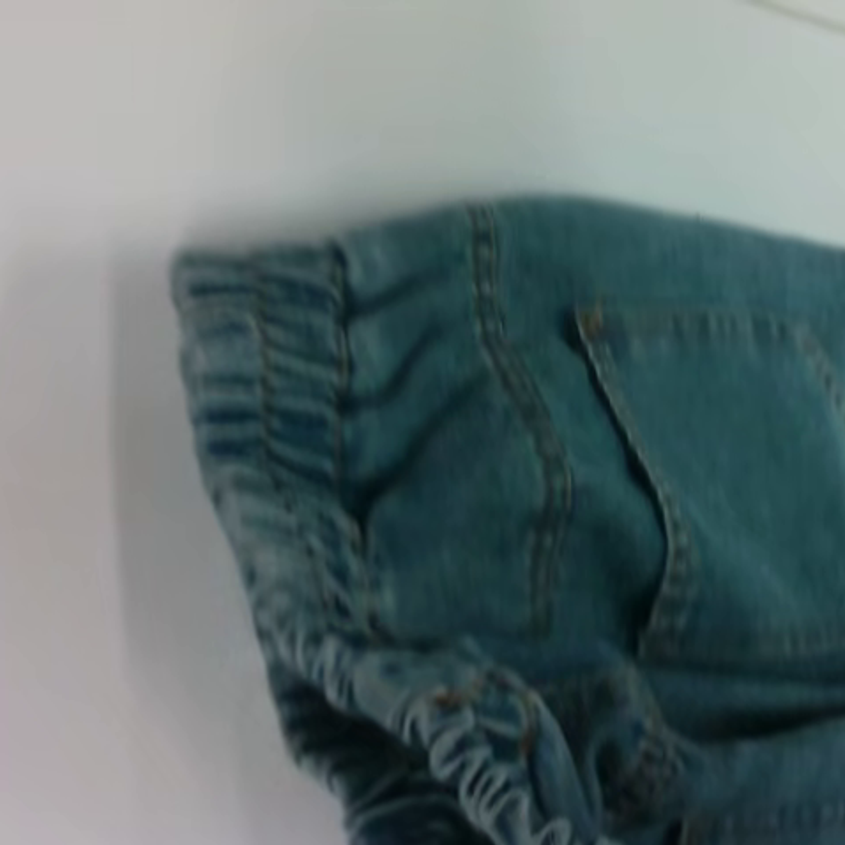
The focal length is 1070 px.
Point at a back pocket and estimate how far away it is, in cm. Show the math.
Position in the image: (723, 398)
Edges: (713, 310), (780, 658)
Size in the image = sqrt((780 - 713)^2 + (658 - 310)^2) = 354 px
True size: about 12.3 cm
Depth = focal length * true size / size in the image = 1070 * 12.3 / 354 = 37.2 cm
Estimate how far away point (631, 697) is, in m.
0.305
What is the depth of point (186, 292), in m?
0.276
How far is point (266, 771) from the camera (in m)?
0.264
